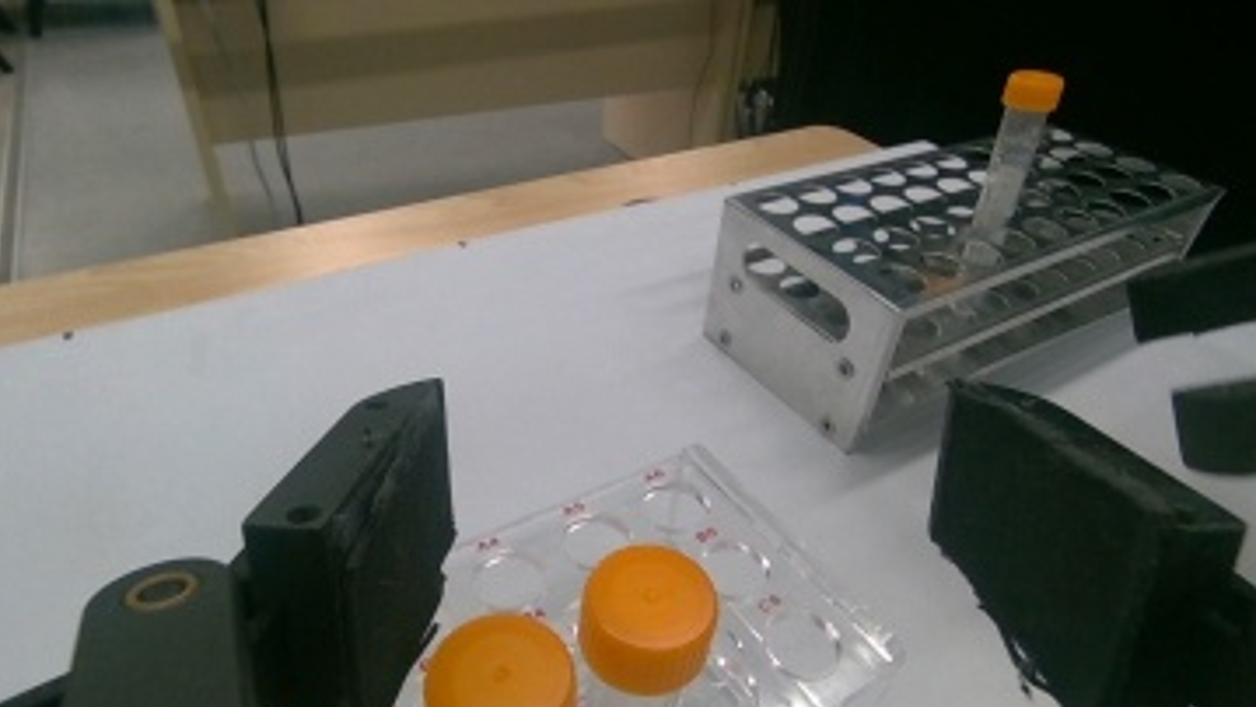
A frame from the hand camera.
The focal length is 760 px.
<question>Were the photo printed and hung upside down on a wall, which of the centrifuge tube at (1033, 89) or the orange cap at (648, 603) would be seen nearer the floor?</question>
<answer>the centrifuge tube</answer>
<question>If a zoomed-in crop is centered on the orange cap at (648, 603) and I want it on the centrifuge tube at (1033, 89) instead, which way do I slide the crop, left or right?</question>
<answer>right</answer>
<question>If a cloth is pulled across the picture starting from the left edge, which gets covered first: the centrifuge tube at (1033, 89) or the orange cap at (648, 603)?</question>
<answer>the orange cap</answer>
